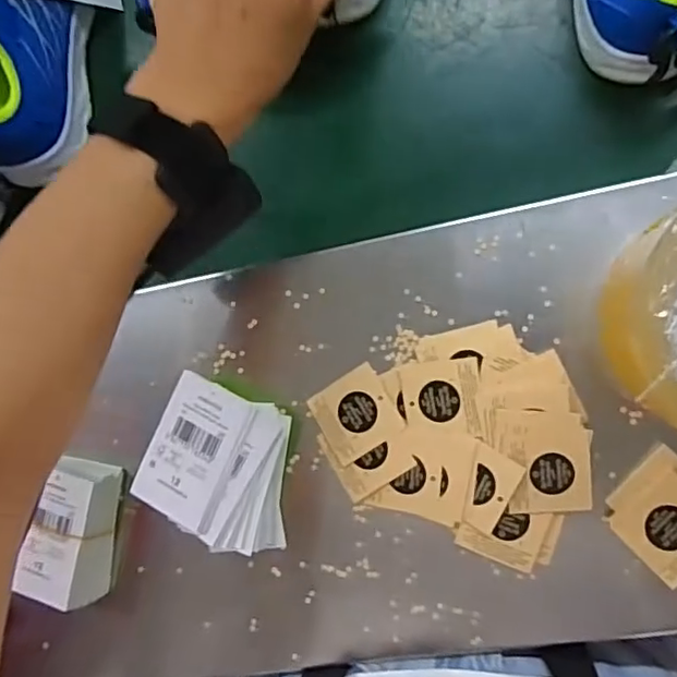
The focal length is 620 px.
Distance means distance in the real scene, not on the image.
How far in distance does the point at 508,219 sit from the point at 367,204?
92mm

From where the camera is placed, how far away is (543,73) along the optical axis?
0.353m

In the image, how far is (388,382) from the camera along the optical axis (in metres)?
0.352

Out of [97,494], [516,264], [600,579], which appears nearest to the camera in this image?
[516,264]

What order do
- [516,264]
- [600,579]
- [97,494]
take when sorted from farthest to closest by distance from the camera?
[600,579]
[97,494]
[516,264]

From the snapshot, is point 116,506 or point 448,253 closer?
point 448,253

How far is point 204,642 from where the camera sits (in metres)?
0.383

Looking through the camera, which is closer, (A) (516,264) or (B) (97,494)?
(A) (516,264)

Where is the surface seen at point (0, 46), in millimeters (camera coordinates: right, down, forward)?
(-190, -165, 360)

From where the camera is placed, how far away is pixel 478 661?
13.84 inches

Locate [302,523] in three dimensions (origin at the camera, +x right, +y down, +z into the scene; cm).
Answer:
(-2.0, 11.0, 37.2)

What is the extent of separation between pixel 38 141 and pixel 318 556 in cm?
30.4

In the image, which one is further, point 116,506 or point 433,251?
point 116,506

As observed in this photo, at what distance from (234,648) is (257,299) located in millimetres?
208

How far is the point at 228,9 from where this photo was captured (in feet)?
0.913

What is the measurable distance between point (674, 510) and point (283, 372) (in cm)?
22.4

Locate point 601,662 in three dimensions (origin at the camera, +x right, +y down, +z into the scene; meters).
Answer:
(0.163, 0.199, 0.376)

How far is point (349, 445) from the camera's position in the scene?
35.5 cm

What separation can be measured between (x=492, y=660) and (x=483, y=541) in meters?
0.074

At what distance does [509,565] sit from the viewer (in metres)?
0.335

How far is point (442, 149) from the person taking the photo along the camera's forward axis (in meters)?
0.377

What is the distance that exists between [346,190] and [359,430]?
14.8 cm

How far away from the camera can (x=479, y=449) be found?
1.094 feet
